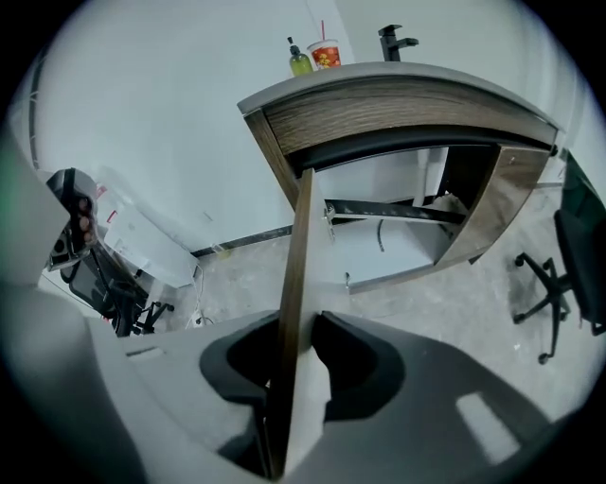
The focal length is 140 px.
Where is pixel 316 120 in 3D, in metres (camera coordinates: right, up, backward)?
(0.011, 0.116, -0.112)

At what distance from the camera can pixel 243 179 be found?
67.6cm

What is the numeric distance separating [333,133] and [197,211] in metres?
1.011

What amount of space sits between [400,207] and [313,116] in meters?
0.366

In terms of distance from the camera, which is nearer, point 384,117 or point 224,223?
point 384,117

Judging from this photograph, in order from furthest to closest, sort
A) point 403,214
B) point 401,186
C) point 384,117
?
1. point 401,186
2. point 403,214
3. point 384,117

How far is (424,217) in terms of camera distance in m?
0.355

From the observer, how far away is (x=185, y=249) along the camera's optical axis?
1.086 meters

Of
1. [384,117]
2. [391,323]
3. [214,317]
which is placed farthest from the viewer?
[214,317]

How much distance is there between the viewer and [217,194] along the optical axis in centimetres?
72.7

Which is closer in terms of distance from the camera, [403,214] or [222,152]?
[403,214]

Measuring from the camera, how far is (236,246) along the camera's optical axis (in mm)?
1121

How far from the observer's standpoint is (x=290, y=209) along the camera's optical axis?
86.5 centimetres

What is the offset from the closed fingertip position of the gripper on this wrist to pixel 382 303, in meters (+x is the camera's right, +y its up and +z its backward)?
(0.374, -0.243, -0.496)

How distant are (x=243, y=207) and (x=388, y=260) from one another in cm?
81.9

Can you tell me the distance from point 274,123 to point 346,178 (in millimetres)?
630

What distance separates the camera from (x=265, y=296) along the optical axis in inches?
31.39

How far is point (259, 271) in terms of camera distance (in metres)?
0.920

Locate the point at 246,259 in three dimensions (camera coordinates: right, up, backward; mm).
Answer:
(-437, -132, -1024)

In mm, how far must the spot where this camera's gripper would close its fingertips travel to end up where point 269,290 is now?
774

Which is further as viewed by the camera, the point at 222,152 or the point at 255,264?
the point at 255,264

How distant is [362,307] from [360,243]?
12.35 inches

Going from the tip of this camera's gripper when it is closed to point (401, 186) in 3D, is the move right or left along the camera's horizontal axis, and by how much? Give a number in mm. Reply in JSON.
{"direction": "right", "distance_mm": 556}

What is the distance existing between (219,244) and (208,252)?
225 mm

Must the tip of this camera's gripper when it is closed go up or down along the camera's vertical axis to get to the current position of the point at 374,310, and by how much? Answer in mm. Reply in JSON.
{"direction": "down", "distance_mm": 270}

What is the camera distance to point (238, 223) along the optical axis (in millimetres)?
927

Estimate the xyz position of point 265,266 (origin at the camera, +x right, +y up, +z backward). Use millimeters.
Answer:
(-265, -163, -935)
